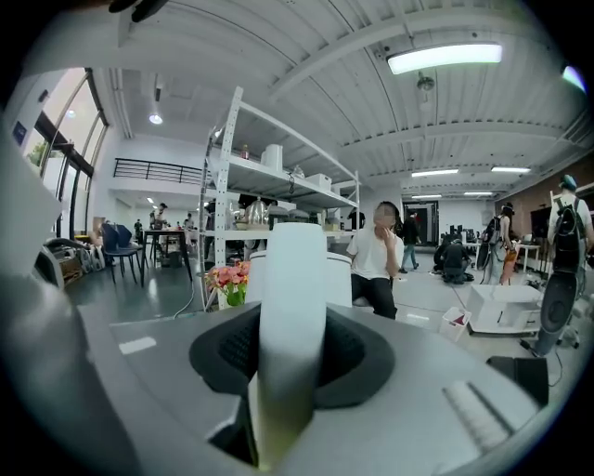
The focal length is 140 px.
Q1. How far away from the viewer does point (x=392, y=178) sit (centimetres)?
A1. I'd estimate 369.9 centimetres.

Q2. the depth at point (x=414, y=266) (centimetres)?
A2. I'd estimate 322.7 centimetres.

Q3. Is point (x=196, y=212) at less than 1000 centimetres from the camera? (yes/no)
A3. yes

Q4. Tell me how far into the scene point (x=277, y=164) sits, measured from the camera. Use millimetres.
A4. Close to 1024 millimetres.

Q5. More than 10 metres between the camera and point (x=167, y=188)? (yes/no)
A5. no

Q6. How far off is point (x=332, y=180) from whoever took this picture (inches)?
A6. Its depth is about 85.3 inches.

